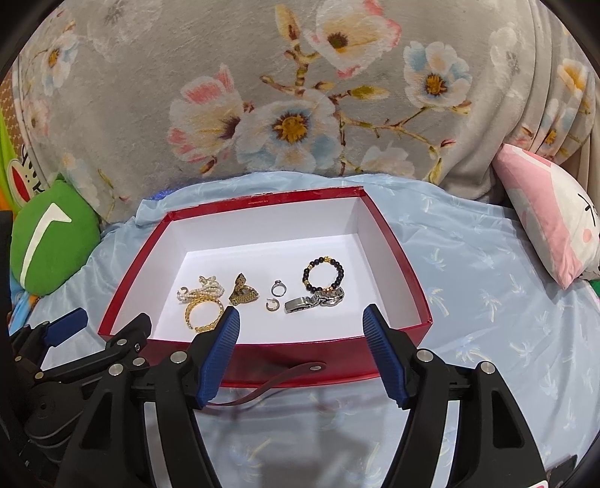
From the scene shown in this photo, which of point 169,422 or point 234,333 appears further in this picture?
point 234,333

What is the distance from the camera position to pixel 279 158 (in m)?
0.46

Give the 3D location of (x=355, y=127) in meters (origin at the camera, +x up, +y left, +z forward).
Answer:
(0.250, -0.109, 0.412)

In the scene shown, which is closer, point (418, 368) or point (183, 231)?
point (418, 368)

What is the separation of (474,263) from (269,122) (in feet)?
1.48

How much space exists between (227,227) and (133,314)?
207mm

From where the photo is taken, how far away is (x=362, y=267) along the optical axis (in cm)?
33.5

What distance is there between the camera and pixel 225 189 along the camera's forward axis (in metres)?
0.46

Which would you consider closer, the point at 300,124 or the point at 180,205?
the point at 300,124

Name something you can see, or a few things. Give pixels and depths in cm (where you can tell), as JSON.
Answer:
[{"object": "black bead bracelet", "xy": [323, 274]}, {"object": "pearl strand", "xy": [204, 291]}, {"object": "gold watch", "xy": [243, 293], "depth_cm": 30.9}, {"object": "gold cuff bracelet", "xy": [203, 314]}, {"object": "silver watch", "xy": [315, 302], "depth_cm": 28.9}, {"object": "green plush cushion", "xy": [53, 248]}]

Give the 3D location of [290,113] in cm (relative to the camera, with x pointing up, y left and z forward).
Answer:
(26.0, 2.0, 38.3)

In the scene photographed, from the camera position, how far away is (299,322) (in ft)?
0.90

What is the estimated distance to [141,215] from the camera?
1.520 feet

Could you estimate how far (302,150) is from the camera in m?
0.45

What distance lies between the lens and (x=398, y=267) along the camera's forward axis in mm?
233

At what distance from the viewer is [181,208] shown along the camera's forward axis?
1.536 feet

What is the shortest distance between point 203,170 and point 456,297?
1.766 ft

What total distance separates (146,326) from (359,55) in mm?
482
